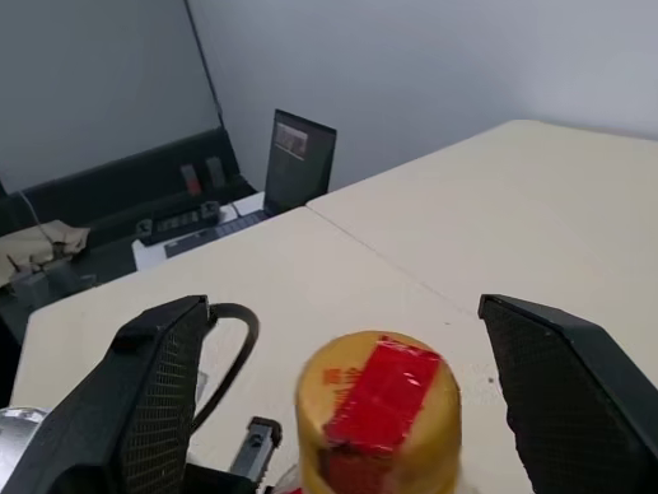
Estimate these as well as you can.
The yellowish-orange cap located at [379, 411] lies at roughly 0.087 m from the camera.
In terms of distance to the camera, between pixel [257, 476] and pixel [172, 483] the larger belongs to pixel [257, 476].
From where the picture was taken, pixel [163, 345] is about 0.075 m away.
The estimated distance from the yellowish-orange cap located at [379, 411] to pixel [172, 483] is 0.036 m.
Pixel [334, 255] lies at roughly 0.559 m from the camera.
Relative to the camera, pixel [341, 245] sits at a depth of 0.578 m.
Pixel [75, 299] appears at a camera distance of 0.599 m.
